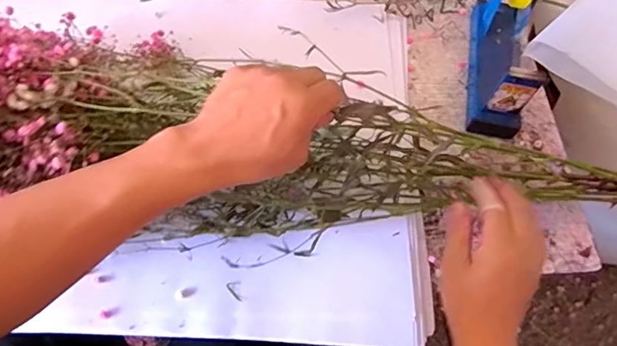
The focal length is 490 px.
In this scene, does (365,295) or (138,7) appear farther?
(138,7)

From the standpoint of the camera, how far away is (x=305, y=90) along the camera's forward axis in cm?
36.6

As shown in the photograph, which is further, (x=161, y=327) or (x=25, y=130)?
(x=161, y=327)

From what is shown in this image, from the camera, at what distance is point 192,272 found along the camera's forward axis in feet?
1.787

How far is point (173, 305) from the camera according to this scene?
0.533m

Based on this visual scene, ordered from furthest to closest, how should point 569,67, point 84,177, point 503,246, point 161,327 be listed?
point 569,67
point 161,327
point 503,246
point 84,177

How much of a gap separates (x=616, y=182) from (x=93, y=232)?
541 millimetres

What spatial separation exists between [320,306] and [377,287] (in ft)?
0.218

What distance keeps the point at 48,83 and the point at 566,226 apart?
58.9cm

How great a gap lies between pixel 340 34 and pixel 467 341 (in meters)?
0.440

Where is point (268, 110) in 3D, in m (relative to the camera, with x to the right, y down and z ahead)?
(-0.030, -0.046, 0.354)

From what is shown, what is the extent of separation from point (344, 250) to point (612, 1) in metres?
0.479

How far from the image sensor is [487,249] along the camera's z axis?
1.418ft

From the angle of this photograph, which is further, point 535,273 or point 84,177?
point 535,273

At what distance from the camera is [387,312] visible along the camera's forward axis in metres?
0.545

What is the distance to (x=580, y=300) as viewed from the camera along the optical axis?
121.6cm

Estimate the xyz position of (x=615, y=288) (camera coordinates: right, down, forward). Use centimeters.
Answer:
(73.5, 27.8, 123.8)

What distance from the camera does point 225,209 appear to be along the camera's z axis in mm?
551

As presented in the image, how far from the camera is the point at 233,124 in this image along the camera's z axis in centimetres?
35.5

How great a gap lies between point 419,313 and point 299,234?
159 millimetres

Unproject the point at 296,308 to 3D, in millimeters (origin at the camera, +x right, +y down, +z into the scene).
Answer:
(-14, 147, 543)

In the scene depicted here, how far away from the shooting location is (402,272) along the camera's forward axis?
56.2 cm

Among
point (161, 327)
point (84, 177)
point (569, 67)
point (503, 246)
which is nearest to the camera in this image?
point (84, 177)
